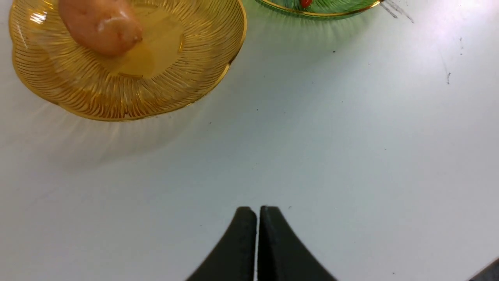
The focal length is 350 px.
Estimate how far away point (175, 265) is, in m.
0.328
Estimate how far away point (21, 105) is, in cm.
37.7
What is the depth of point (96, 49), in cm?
37.4
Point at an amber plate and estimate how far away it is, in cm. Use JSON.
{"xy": [116, 105], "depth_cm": 37.2}
